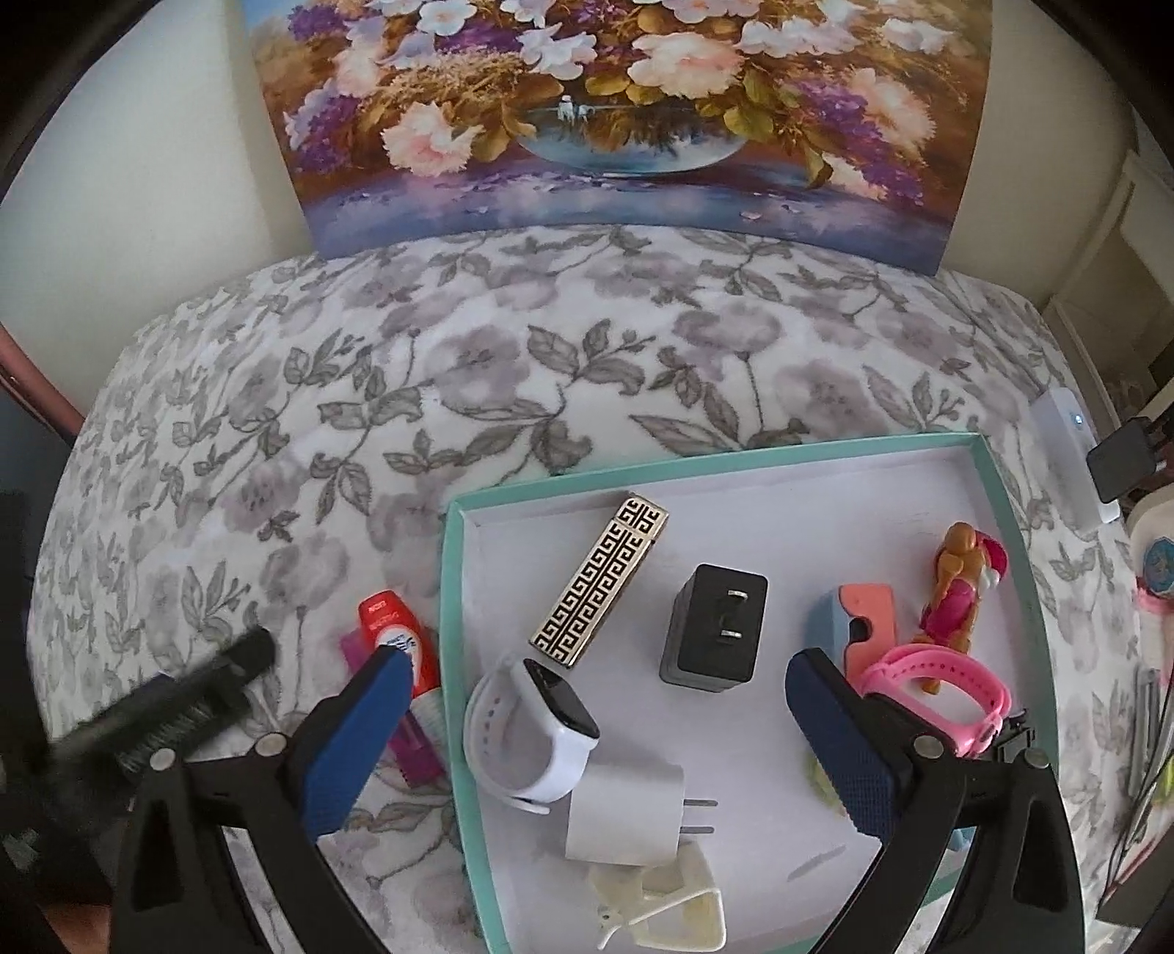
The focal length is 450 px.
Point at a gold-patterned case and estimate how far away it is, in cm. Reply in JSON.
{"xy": [599, 585], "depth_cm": 18.8}
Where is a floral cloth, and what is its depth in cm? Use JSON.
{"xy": [441, 381], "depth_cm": 26.0}
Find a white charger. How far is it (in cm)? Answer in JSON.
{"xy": [626, 809], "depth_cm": 14.2}
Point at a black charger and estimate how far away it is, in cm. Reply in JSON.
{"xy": [714, 624], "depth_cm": 14.4}
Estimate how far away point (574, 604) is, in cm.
18.6
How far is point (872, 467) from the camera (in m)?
0.21
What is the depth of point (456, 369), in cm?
26.3
